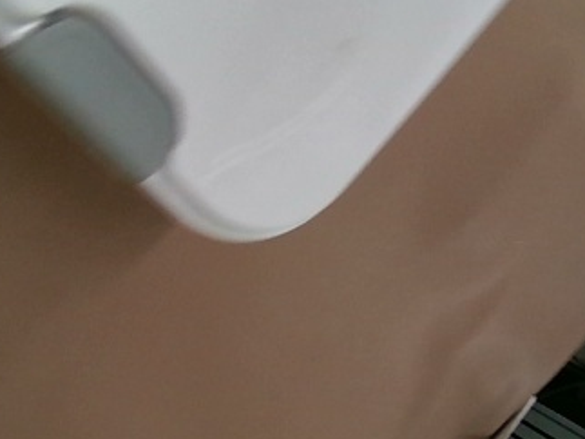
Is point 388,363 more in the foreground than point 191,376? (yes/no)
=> No.
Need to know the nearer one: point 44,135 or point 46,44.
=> Point 46,44 is in front.
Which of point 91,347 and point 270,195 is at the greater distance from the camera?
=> It's point 91,347.
